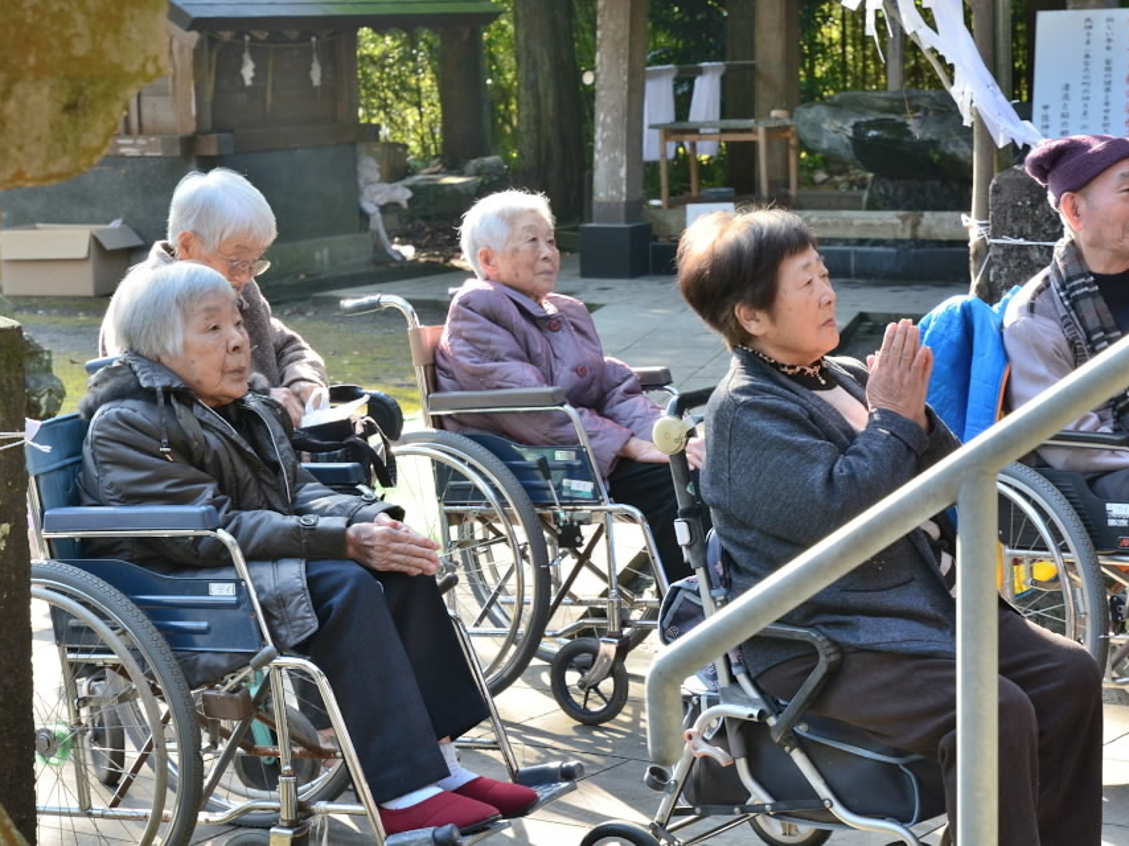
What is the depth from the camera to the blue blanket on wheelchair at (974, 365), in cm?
791.4
